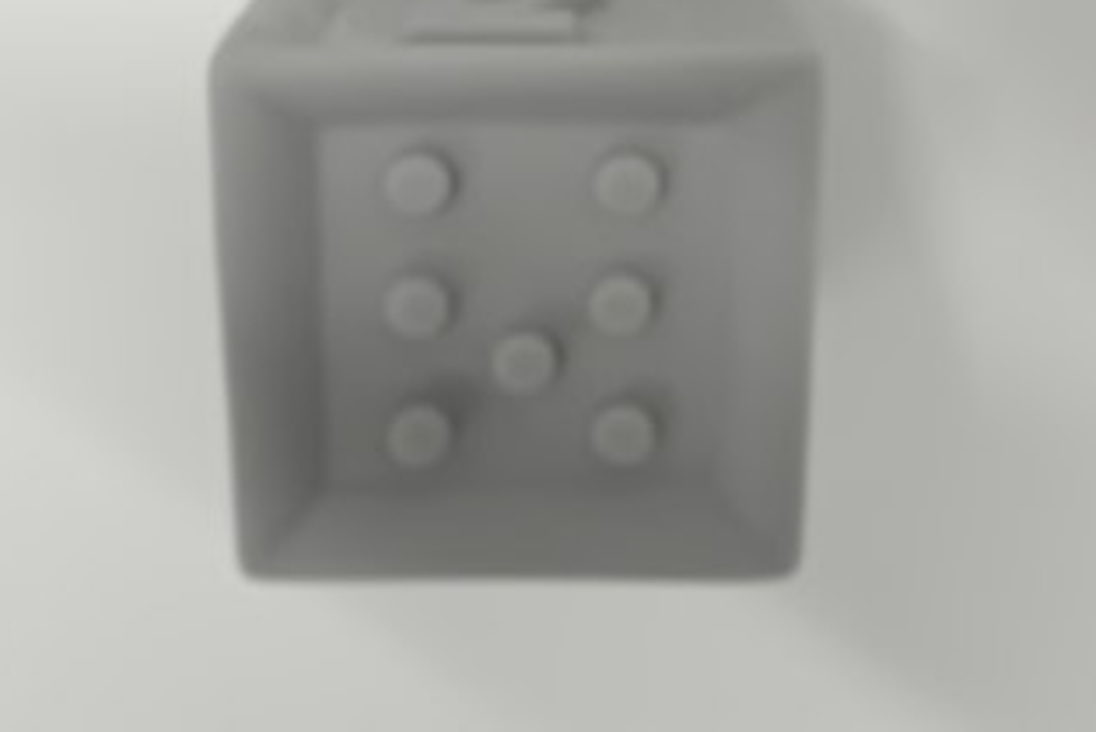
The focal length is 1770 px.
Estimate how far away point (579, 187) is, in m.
0.164
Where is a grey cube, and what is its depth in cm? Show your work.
Pixel: (519, 169)
Edge pixels: (222, 257), (810, 257)
Size in pixels = 810 - 222 = 588 px
Physical size ≈ 5.4 cm
Depth = focal length · physical size / size in pixels = 1770 · 5.4 / 588 = 16.3 cm
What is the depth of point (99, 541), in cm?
22.9
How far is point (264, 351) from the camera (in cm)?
16.7
